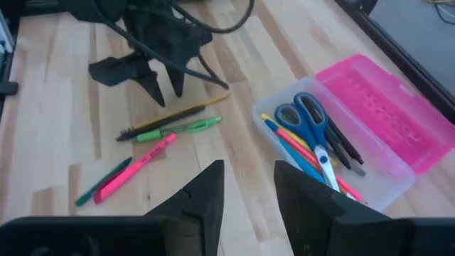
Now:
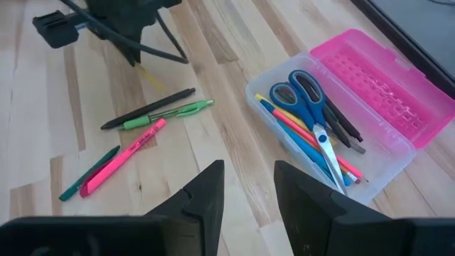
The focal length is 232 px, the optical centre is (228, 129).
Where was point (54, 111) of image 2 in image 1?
[76, 122]
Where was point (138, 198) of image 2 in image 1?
[147, 206]
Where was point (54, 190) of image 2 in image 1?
[71, 195]
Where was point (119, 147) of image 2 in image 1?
[131, 158]
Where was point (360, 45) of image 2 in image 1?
[365, 70]
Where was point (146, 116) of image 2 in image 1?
[158, 131]
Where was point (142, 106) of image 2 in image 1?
[154, 120]
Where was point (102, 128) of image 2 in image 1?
[117, 139]
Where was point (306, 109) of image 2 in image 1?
[309, 130]
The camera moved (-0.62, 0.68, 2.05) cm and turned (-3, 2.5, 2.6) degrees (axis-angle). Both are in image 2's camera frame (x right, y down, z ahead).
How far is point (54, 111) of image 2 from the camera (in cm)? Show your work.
Match in image 1: (76, 122)
Lens distortion: small
With the camera's turn undone = (76, 122) rotated by (3, -2.5, -2.6) degrees = (60, 117)
Parallax in x = 60 − 54 = 6 px, too small to triangulate
Depth by eye ≈ 32.9 cm
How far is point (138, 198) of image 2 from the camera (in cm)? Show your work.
Match in image 1: (147, 206)
Lens distortion: small
With the camera's turn undone = (147, 206) rotated by (3, -2.5, -2.6) degrees = (140, 198)
Parallax in x = 140 − 138 = 2 px, too small to triangulate
Depth by eye ≈ 28.2 cm
